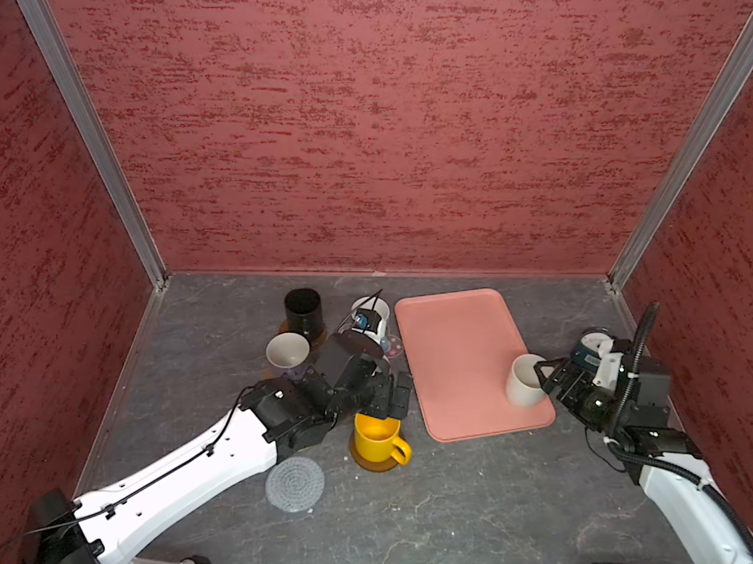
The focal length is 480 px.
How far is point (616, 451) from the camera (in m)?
0.611
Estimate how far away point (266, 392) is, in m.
0.535
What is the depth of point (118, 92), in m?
0.910
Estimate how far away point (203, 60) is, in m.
0.856
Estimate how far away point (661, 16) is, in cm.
80.8
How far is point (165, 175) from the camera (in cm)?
105.1
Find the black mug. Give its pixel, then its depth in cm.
(303, 306), 104.0 cm
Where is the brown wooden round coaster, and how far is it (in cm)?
(375, 466), 91.1 cm
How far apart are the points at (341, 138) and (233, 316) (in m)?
0.477
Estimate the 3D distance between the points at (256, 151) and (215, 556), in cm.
77.1
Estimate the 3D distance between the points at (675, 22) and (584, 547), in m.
0.903
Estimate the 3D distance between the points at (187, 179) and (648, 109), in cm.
94.9
